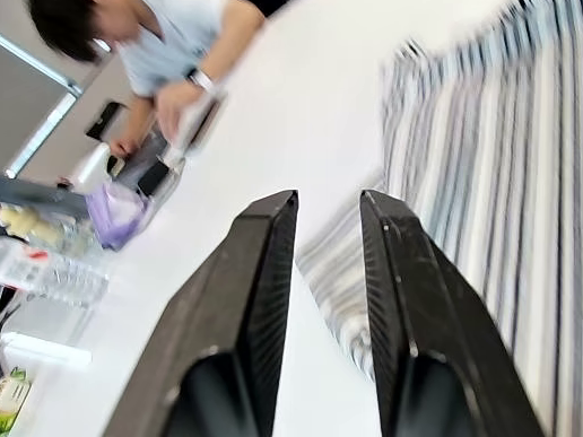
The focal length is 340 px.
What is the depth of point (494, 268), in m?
0.196
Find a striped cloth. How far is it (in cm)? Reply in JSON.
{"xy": [541, 140], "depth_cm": 22.1}
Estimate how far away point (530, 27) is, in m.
0.272
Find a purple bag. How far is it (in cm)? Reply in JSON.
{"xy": [116, 210], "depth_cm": 62.8}
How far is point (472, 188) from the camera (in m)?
0.233
